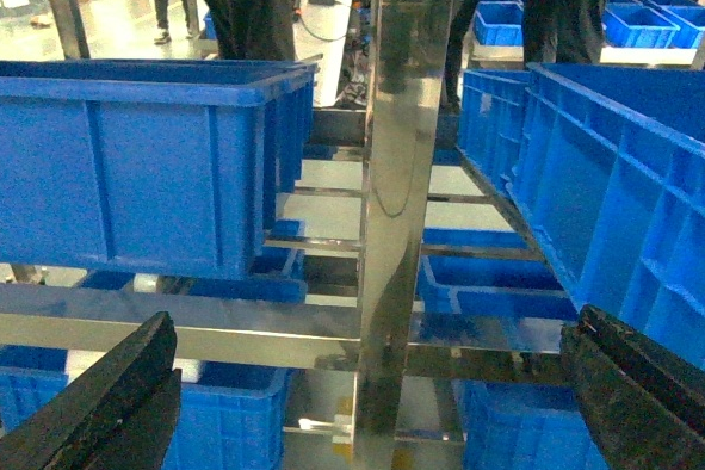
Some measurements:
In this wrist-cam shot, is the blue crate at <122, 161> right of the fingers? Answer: no
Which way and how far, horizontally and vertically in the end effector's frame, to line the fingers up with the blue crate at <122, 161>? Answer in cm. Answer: 19.0 centimeters left, 10.4 centimeters down
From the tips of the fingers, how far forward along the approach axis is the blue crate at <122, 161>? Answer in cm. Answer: 30.2 centimeters
